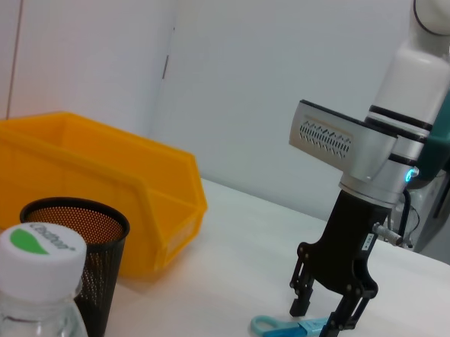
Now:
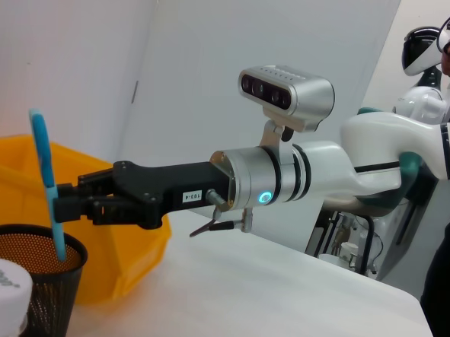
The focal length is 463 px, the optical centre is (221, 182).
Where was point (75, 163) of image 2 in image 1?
[112, 139]
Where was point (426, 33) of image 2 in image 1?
out of view
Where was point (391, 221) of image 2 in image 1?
[428, 194]
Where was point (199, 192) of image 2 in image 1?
moved
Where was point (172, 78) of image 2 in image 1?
[203, 51]
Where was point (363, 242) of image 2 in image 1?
[399, 216]
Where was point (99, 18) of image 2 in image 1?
out of view
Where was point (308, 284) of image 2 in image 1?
hidden
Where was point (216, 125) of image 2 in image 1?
[248, 98]
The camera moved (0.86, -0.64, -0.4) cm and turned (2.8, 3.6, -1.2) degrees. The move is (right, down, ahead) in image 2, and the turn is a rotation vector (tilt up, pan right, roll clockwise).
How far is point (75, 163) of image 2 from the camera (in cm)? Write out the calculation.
In image 1: (112, 139)
Lens distortion: small
With the camera's turn undone = (112, 139) rotated by (-2.8, -3.6, 1.2) degrees = (82, 159)
Disparity in x = 82 - 75 = 7 px, too small to triangulate
Depth ≈ 57.8 cm
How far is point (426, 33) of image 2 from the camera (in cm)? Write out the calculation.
In image 1: out of view, so can't triangulate
Depth ≈ 192.8 cm
